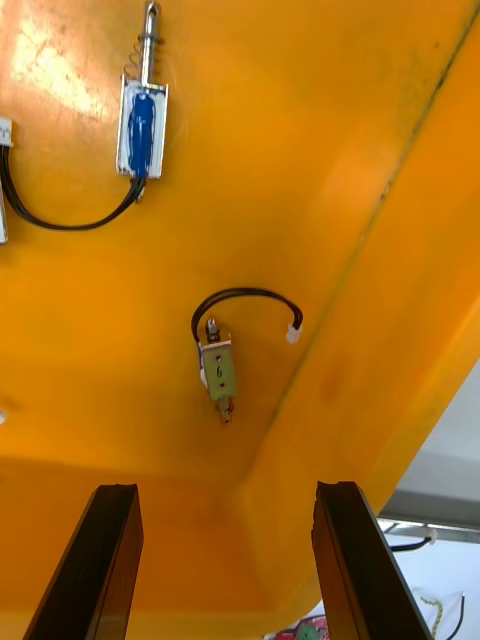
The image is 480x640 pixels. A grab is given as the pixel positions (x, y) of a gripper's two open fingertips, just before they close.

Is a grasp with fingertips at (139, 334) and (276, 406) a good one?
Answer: No

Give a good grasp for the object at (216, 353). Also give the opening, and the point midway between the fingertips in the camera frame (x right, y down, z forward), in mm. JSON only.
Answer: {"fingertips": [[176, 381], [253, 365]], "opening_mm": 37, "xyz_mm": [-7, 30, 186]}

